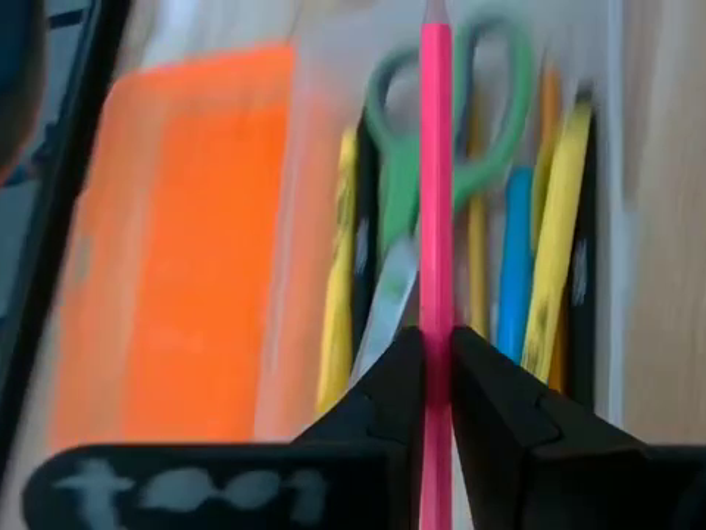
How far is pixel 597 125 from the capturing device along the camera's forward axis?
17.3cm

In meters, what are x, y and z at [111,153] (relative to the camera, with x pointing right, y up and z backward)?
(-0.141, 0.065, -0.293)

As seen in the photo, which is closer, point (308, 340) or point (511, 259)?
point (511, 259)

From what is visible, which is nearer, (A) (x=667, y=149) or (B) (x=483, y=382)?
(B) (x=483, y=382)

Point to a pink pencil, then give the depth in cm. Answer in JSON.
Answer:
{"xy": [437, 192], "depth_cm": 10.2}

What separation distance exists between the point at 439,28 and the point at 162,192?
9.29 inches

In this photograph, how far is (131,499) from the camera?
3.7 cm

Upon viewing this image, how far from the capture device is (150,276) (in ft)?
0.962

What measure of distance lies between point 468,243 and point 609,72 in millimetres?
88

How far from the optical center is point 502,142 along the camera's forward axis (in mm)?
172

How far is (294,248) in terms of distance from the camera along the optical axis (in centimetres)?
21.8

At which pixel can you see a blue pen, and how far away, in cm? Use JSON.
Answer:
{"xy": [515, 252], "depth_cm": 17.0}

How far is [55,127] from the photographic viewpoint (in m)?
0.379

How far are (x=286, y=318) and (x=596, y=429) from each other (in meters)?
0.165

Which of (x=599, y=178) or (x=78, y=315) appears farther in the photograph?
(x=78, y=315)

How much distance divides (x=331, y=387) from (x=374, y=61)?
15.0 cm

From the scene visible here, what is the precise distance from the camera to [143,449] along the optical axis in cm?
3.7

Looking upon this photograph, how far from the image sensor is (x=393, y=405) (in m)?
0.068

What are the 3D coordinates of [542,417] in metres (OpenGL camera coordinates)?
(0.026, -0.021, -0.063)
